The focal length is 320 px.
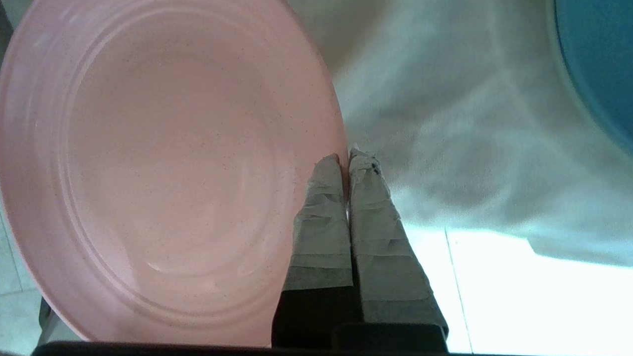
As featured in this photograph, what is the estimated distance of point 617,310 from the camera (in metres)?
0.563

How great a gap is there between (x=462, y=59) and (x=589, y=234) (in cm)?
11.6

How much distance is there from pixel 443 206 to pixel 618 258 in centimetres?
9.5

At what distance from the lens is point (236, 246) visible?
0.188 meters

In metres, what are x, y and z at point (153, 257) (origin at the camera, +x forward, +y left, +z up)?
(0.199, 0.101, -0.049)

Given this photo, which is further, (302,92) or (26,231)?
(26,231)

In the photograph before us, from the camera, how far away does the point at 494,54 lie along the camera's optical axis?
0.512ft

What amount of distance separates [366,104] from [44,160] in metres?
0.189

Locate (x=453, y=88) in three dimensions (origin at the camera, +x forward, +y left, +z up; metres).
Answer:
(0.167, -0.071, 0.046)

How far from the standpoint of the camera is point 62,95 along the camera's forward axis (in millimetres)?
183

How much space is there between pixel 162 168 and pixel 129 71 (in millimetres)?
57

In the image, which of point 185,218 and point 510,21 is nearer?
point 510,21

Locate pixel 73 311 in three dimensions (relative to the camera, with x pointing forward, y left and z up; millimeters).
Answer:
(179, 136, -75)

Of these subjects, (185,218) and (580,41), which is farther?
(185,218)

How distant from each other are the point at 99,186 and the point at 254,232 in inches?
4.04

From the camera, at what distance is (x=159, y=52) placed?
17.5cm

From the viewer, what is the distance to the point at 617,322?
0.564 meters

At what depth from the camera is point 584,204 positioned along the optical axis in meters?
0.158

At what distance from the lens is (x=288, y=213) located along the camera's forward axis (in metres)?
0.167

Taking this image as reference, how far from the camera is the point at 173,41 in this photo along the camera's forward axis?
171 mm

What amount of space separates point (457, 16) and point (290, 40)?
0.086 metres
